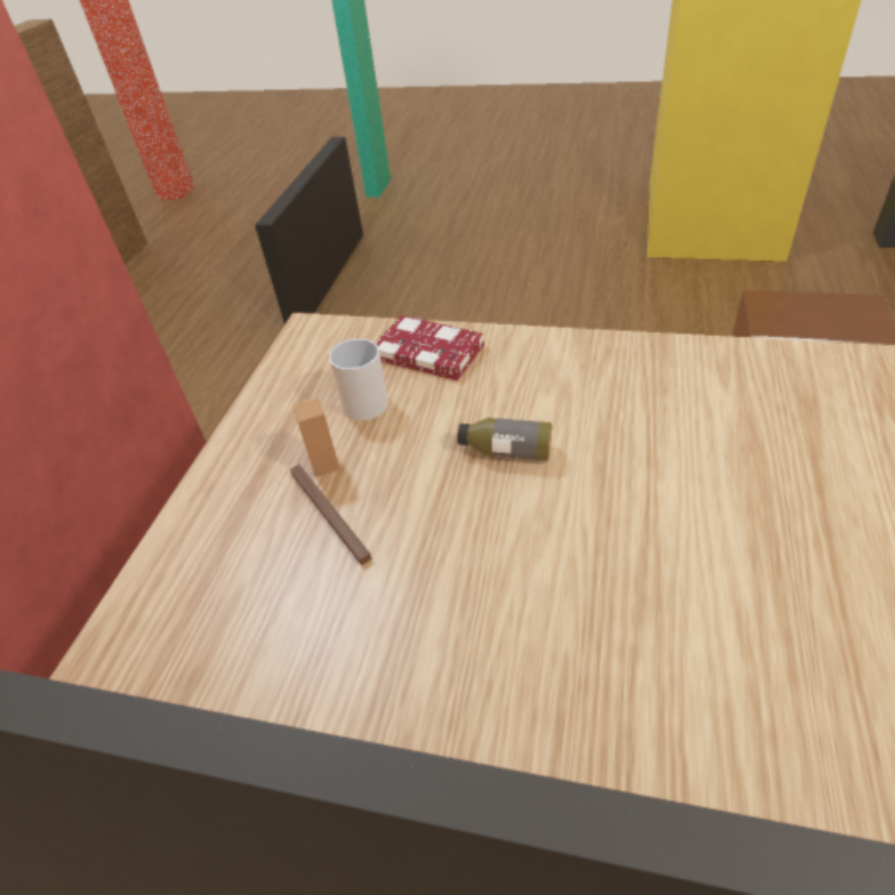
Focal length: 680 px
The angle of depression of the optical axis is 44 deg.
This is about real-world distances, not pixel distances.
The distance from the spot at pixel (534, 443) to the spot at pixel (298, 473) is 32cm.
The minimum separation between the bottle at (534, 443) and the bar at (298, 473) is 18cm.
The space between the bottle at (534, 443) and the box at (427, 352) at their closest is 13cm.
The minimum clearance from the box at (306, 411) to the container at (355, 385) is 7cm.
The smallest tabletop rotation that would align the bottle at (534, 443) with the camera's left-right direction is 12 deg.
